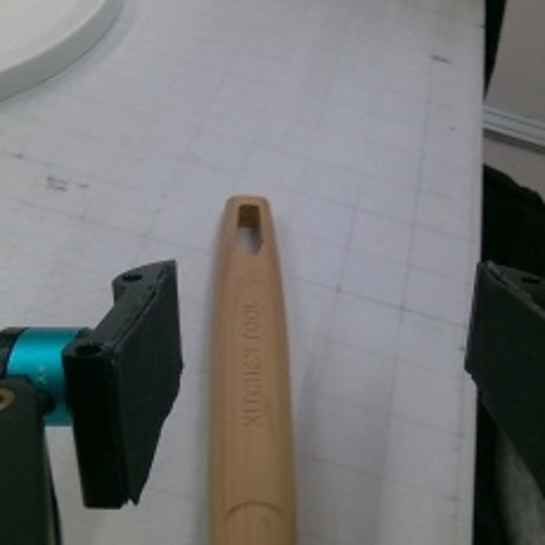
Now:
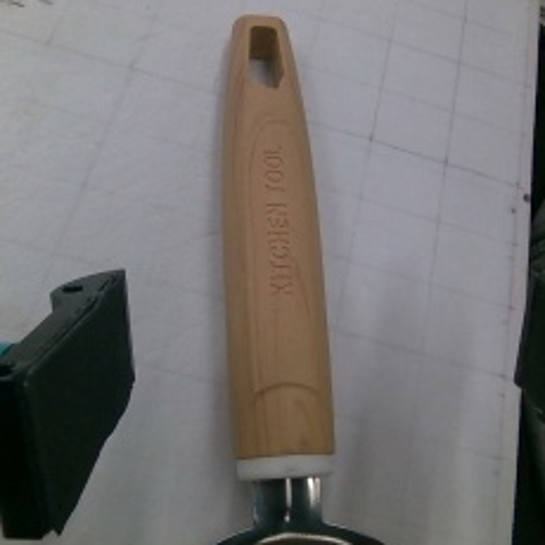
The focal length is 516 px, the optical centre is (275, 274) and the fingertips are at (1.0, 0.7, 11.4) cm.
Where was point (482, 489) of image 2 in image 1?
out of view
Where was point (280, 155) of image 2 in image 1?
[257, 309]
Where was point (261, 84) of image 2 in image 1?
[246, 249]
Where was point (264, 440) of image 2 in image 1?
out of view
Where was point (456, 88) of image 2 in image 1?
[411, 246]
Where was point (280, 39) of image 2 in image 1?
[262, 214]
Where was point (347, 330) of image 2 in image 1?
[314, 453]
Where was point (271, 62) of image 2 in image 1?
[255, 230]
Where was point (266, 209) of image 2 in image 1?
[243, 354]
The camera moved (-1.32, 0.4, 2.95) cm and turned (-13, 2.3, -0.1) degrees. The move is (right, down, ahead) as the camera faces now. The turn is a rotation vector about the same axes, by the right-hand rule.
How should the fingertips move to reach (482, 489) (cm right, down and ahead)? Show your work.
Match in image 1: out of view, so can't triangulate
Estimated depth ≈ 12.4 cm
Right of the camera = (x − centre x) × depth ÷ focal length = (482 − 275) × 12.4 ÷ 516 = 5.0 cm
Down from the camera = (y − centre y) × depth ÷ focal length = (489 − 274) × 12.4 ÷ 516 = 5.2 cm
From the fingertips = (right, down, depth) − fingertips = (5.0, 5.2, 12.4) − (1.0, 0.7, 11.4) = (4.0, 4.5, 1.0) cm
If I closed now, would that point be between the fingertips? no
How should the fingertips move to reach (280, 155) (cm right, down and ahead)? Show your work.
Match in image 1: (257, 309)
Lens distortion: small
Corrected for the turn = (257, 309) rotated by (13, -2.3, 0.1) degrees = (236, 191)
Shift in x = 236 − 280 = -44 px
Pixels from centre = 236 − 275 = -39 px
Depth = (focal length × move right − pixels from centre × move ahead) ÷ shift = (516 × (-1.32) − (-39) × 2.95) ÷ (-44) = (-681.12 − (-115.05)) ÷ (-44) = -566.07 ÷ (-44) = 12.9 cm
Right of the camera = (x − centre x) × depth ÷ focal length = (280 − 275) × 12.9 ÷ 516 = 0.1 cm
Down from the camera = (y − centre y) × depth ÷ focal length = (155 − 274) × 12.9 ÷ 516 = -3.0 cm
From the fingertips = (right, down, depth) − fingertips = (0.1, -3.0, 12.9) − (1.0, 0.7, 11.4) = (-0.9, -3.7, 1.5) cm
If I closed now, would that point be between the fingertips? no
